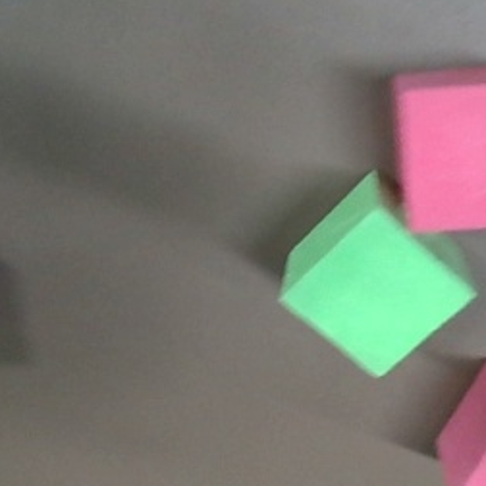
Give me the width of the green block at [373, 286], please. In cm, please.
7.3cm
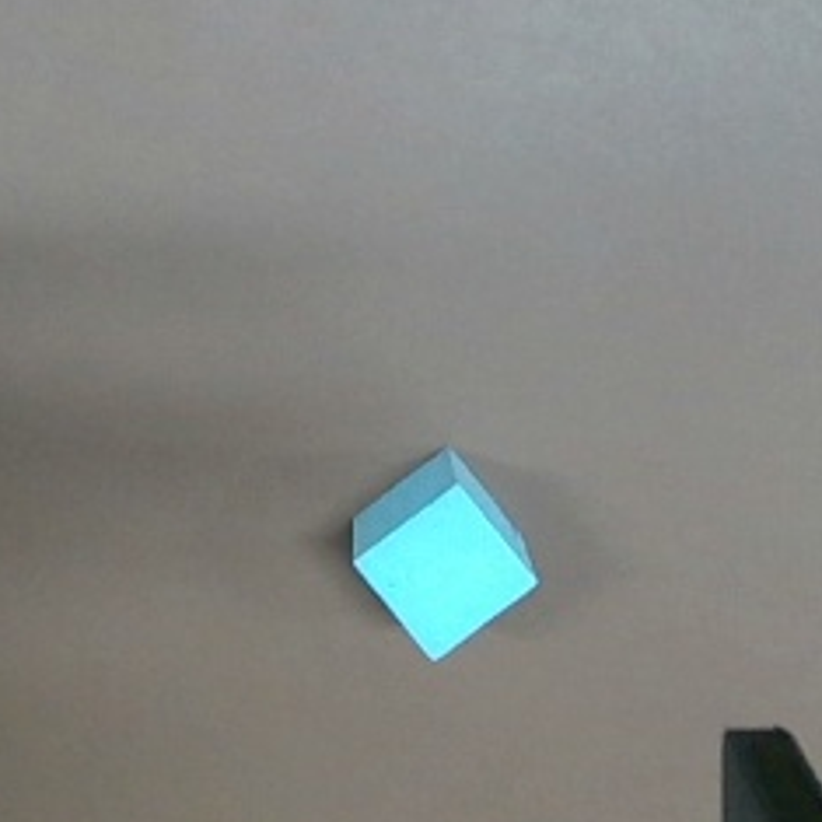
Give me the width of the light blue block at [445, 557], please. In cm, please.
6.4cm
